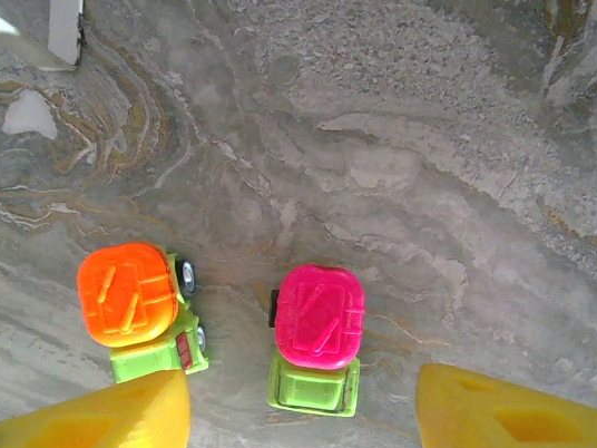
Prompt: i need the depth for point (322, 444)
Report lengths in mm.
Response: 155 mm

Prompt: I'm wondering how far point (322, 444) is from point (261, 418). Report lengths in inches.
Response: 1 in

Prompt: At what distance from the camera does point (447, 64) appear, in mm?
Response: 154 mm

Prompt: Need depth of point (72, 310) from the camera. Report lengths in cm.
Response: 16 cm

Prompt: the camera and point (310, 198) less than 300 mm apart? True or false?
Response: true

